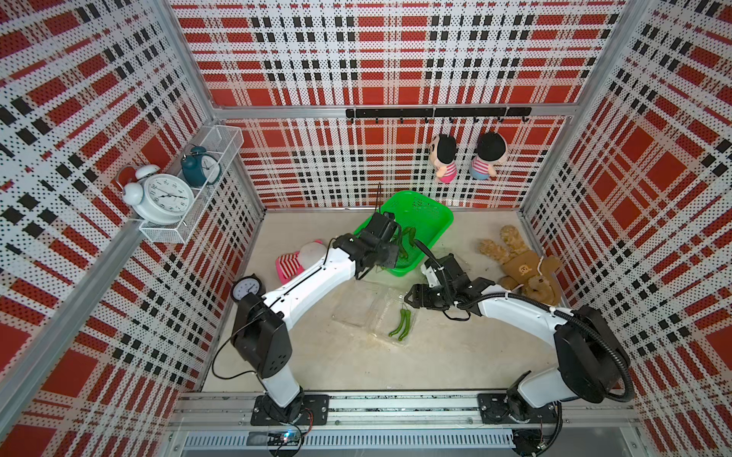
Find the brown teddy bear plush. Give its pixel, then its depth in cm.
(530, 274), 93.3 cm
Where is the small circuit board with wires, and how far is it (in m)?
(276, 438), 0.731 m
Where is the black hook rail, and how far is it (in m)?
(426, 114), 0.904 m
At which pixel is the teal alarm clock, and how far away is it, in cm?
(199, 167), 72.3 cm
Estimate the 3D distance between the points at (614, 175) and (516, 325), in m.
0.593
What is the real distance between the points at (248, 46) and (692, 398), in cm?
138.7
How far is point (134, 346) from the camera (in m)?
0.640
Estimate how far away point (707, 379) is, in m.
0.579
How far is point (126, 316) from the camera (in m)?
0.620
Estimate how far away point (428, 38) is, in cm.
77.3
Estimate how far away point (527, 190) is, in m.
1.201
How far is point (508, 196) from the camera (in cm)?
123.7
